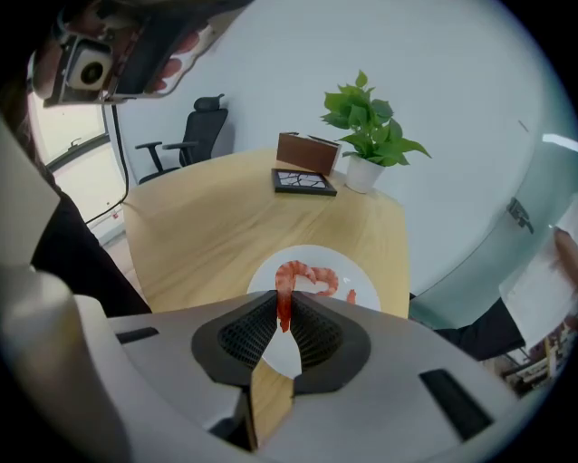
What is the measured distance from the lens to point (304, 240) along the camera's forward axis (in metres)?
0.22

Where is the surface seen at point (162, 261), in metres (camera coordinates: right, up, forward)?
(-0.174, -0.043, 0.147)

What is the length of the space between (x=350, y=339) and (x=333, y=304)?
0.03 m

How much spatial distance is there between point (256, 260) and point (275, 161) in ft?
1.30

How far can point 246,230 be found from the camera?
0.694 feet

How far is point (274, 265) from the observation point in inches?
6.57

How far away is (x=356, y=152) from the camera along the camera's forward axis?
31.9 centimetres

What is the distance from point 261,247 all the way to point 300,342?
0.13 m

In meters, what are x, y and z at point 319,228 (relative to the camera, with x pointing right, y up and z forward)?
(0.054, 0.005, 0.241)

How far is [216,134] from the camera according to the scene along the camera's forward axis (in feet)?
2.98

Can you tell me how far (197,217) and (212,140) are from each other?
44.22 inches

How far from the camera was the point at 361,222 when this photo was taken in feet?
0.91

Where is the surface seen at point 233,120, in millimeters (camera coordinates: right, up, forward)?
(-501, 1001, 966)

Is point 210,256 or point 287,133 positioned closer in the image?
point 210,256

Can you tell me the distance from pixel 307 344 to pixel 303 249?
0.396 feet

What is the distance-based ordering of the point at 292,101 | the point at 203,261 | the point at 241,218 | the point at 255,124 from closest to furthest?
the point at 203,261
the point at 241,218
the point at 292,101
the point at 255,124

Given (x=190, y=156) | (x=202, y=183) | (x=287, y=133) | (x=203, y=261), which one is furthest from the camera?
(x=190, y=156)

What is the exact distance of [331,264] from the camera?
18.2 cm

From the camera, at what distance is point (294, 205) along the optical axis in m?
0.28

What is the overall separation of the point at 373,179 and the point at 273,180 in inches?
11.04

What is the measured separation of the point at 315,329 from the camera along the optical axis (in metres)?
0.08

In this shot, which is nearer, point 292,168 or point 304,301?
point 304,301

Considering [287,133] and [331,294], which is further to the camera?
[287,133]
